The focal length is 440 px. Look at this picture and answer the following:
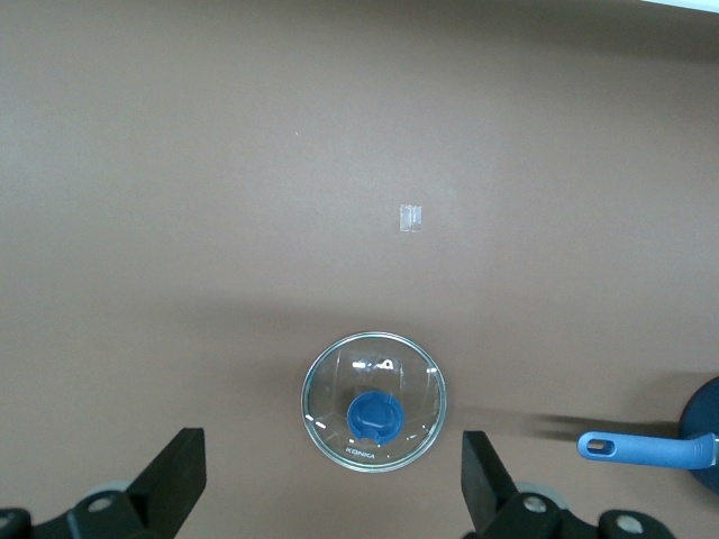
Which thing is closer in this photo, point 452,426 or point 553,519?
point 553,519

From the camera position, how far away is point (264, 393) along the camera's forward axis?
51.8cm

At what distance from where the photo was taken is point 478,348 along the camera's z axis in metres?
0.519

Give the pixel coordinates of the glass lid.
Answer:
[374,401]

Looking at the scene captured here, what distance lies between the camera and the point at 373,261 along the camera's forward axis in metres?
0.507

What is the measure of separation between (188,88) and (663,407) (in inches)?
26.69

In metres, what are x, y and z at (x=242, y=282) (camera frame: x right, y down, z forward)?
(-0.140, 0.009, 0.506)

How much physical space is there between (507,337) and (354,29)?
15.53 inches

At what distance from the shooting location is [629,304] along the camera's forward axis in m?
0.518

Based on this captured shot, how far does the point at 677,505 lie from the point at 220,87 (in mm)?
749

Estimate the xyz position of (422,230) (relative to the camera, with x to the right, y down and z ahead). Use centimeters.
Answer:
(6.9, -5.1, 50.5)

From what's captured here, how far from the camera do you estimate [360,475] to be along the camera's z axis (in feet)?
1.740

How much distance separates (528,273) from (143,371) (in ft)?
1.542

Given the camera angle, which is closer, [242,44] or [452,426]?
[242,44]

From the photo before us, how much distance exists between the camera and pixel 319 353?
1.691 ft

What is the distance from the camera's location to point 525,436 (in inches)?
20.88

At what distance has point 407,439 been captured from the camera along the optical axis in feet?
1.730
